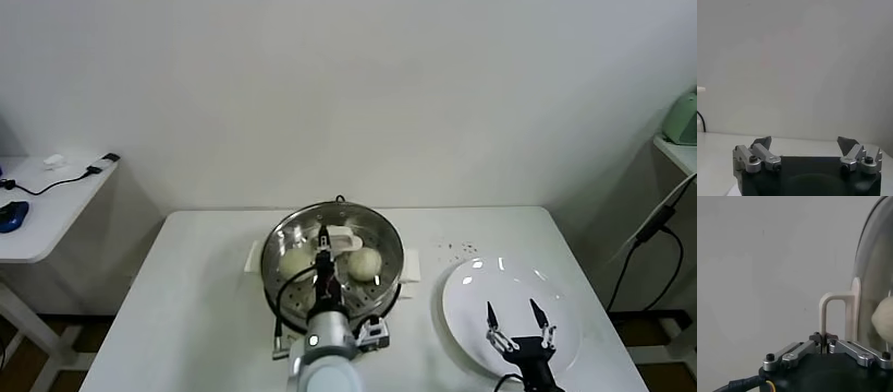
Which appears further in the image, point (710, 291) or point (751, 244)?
point (710, 291)

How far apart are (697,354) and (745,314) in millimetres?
232

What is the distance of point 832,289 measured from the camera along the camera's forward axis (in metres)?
0.534

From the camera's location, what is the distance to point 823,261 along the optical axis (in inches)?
20.54

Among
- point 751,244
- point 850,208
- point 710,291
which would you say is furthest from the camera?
point 710,291

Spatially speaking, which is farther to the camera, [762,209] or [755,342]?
[755,342]

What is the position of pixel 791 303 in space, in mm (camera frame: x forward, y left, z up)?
(560, 9, -31)

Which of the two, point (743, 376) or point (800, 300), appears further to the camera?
point (743, 376)

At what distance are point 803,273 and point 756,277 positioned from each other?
0.486 feet

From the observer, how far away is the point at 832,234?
50.4 centimetres

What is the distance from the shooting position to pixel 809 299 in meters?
0.549

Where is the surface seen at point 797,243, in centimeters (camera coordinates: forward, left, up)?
(52.1, -0.8, 15.0)

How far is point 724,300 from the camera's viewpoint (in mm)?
589

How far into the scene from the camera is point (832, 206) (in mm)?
489

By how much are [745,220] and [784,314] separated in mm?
304

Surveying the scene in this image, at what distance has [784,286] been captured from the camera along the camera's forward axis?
0.552m

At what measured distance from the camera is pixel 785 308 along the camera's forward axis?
565 mm

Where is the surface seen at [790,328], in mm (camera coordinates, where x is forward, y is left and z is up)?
(576, 12, -112)

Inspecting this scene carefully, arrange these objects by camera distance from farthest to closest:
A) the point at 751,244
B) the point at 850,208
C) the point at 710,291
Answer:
1. the point at 710,291
2. the point at 751,244
3. the point at 850,208

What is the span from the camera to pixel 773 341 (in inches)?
23.33

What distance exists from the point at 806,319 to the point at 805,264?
0.174 m

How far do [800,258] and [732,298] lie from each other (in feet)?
0.830

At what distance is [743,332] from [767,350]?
0.103 meters
